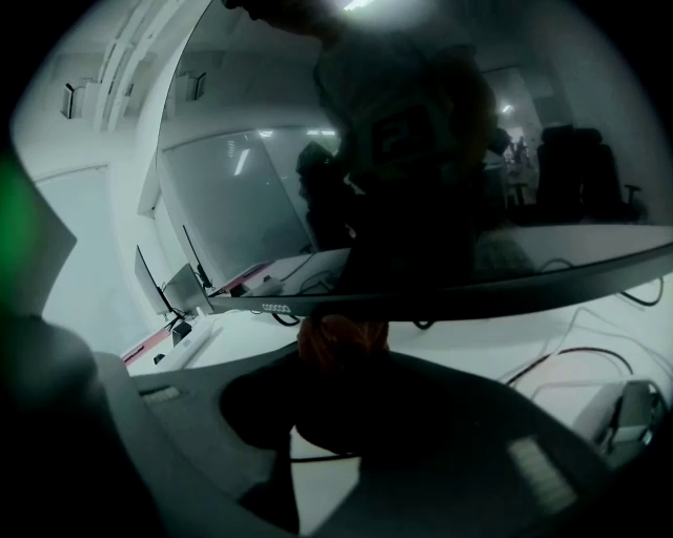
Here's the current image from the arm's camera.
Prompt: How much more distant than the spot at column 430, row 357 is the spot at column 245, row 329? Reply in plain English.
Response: The spot at column 245, row 329 is farther by 228 mm.

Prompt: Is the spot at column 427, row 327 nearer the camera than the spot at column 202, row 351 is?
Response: Yep

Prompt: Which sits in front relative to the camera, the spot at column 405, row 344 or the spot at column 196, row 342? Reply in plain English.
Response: It looks like the spot at column 405, row 344 is nearer.

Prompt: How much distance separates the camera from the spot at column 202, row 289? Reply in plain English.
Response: It's roughly 552 mm from the lens.

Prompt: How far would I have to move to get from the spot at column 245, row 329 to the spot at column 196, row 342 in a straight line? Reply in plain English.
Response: ~138 mm

